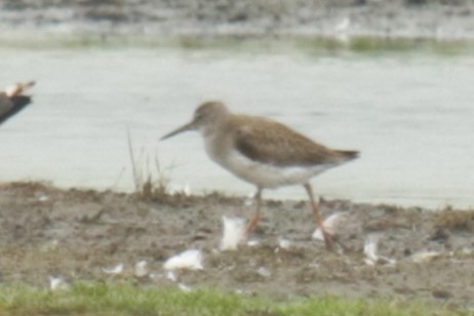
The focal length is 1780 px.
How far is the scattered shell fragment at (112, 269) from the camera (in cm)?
1050.0
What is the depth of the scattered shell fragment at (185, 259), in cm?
1059.4
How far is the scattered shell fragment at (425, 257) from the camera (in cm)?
1099.2
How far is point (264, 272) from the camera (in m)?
10.320
